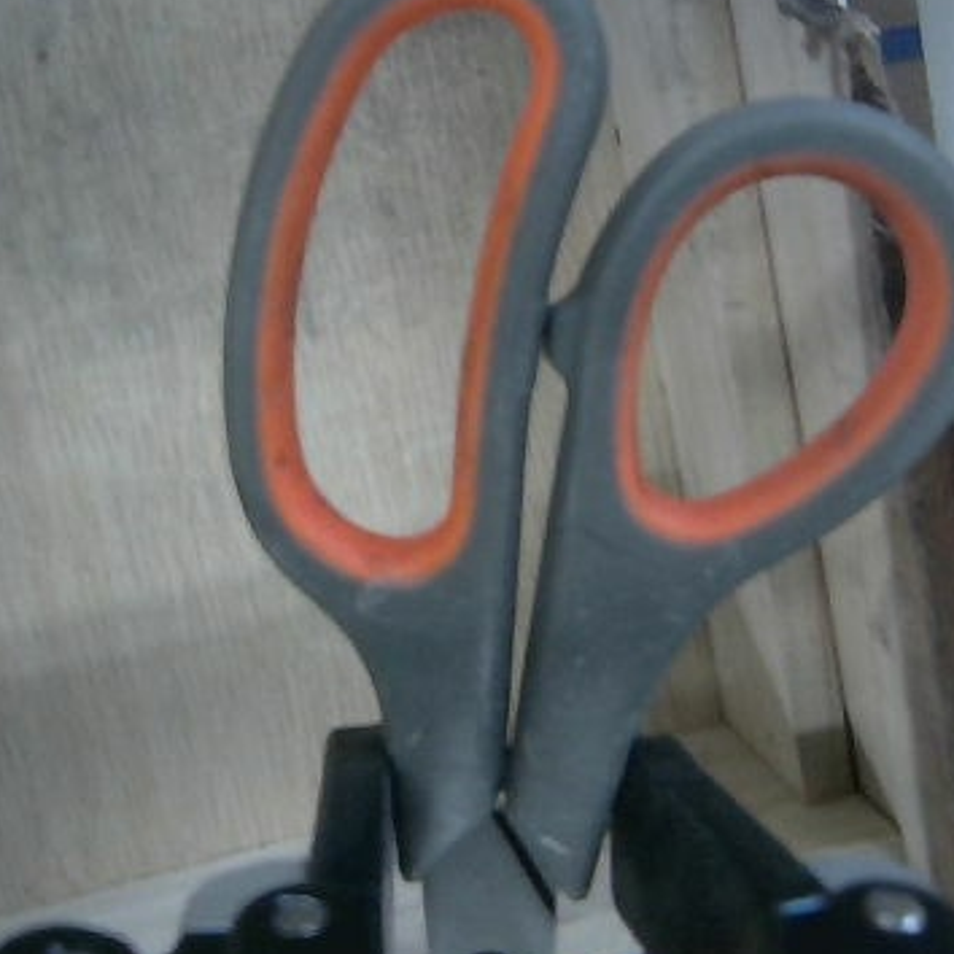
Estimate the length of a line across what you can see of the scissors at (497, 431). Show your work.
Physical span ≈ 6.8 cm
Edges: (235, 243), (725, 595)
Apparent span = √((725 - 235)² + (595 - 243)²) = 603 px
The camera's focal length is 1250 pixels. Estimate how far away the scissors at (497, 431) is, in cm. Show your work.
Distance = focal length × physical span / apparent span = 1250 × 6.8 / 603 = 14.1 cm
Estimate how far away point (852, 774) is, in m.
0.219
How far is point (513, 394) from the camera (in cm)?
13.8
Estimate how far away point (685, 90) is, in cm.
21.3
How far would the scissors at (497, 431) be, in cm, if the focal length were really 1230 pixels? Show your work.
Distance = focal length × physical span / apparent span = 1230 × 6.8 / 603 = 13.9 cm
